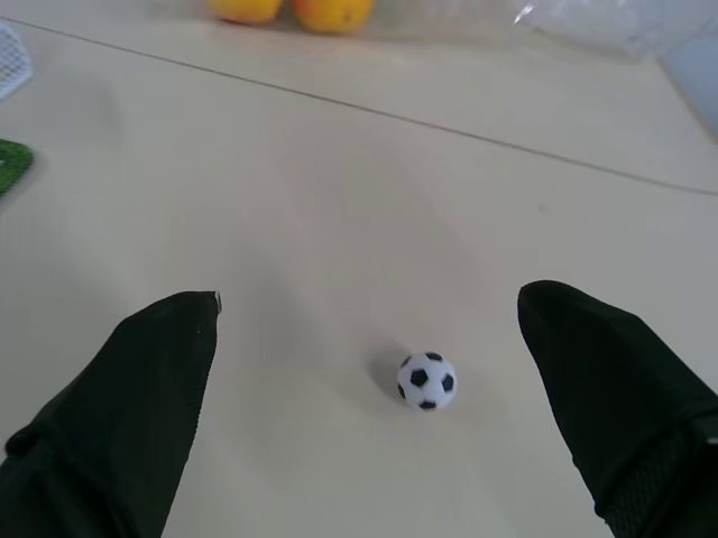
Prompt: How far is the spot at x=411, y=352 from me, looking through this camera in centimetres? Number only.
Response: 18.4

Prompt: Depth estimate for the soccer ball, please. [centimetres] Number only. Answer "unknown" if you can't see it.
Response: 16.4

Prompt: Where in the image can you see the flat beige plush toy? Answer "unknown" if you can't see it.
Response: unknown

